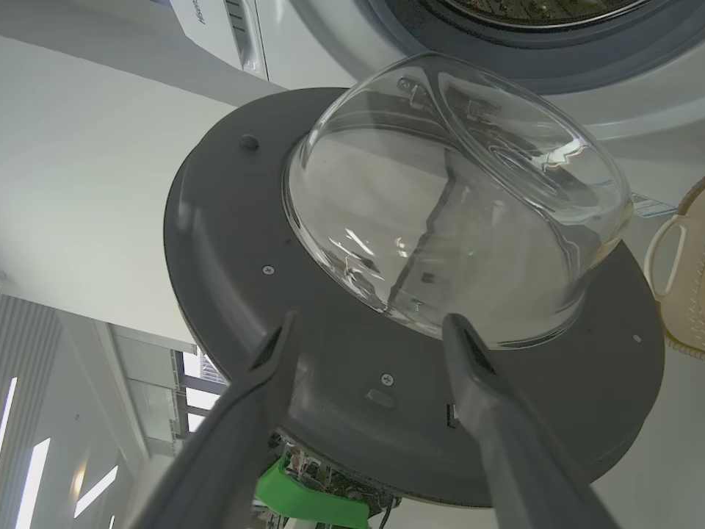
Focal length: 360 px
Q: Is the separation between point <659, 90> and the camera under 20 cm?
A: No
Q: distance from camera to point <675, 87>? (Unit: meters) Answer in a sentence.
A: Point <675, 87> appears at a camera distance of 0.348 m.
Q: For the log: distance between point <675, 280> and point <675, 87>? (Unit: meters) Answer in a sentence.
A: The segment joining point <675, 280> and point <675, 87> has a length of 0.219 m.
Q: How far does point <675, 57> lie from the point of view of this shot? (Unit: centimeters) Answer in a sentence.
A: The estimated depth of point <675, 57> from the camera is 31.3 cm.
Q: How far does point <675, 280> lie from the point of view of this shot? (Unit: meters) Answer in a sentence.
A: The depth of point <675, 280> is 0.417 m.
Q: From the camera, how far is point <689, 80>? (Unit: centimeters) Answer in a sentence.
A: Point <689, 80> appears at a camera distance of 33.6 cm.
